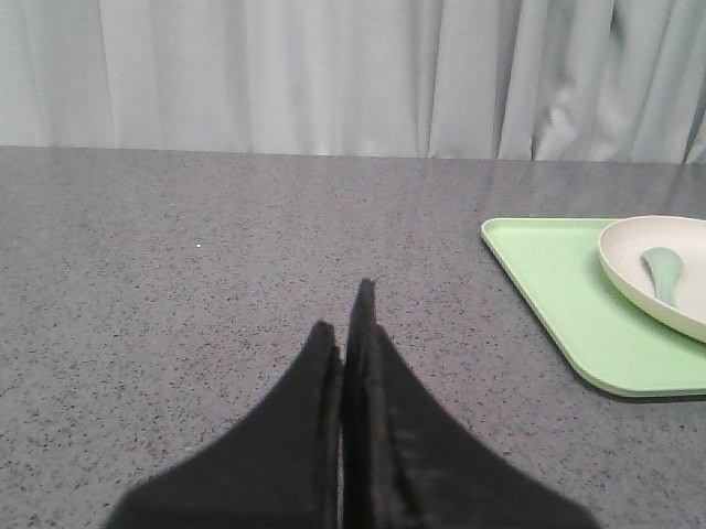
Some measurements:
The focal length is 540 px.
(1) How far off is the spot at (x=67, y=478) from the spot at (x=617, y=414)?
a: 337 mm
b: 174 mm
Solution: a
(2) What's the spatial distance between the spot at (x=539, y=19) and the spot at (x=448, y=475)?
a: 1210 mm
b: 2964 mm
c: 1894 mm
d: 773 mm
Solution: d
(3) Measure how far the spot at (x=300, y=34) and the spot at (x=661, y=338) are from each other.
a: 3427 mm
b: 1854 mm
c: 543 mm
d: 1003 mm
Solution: c
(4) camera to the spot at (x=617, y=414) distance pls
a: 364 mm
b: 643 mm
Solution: a
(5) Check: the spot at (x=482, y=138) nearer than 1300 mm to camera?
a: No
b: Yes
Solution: b
